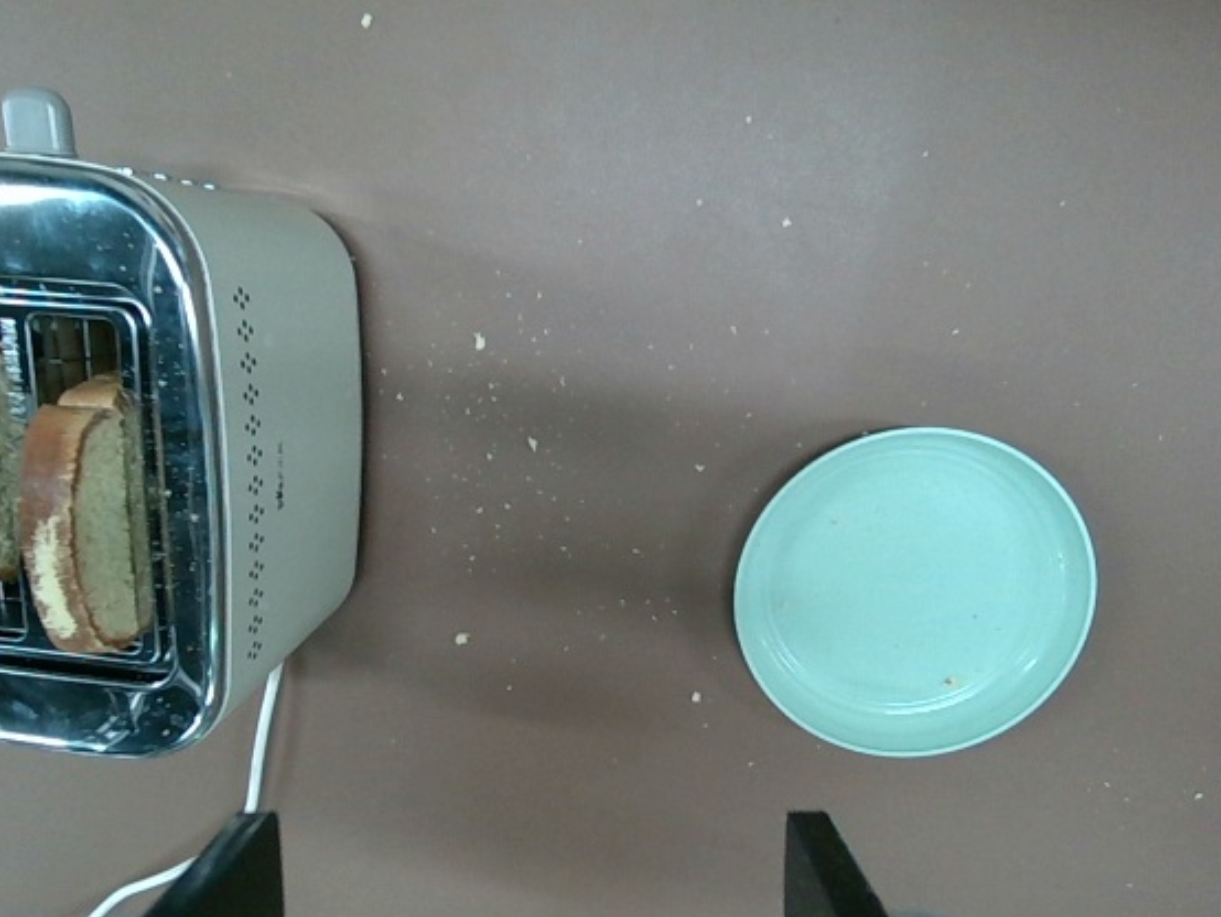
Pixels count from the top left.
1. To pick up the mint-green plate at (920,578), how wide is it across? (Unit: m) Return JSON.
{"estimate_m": 0.199}
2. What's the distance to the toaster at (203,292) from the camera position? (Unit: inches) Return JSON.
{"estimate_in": 12.7}
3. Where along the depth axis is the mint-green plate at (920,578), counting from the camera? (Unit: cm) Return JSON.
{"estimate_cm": 49.8}
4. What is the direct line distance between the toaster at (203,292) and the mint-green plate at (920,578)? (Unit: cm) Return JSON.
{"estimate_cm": 40.1}
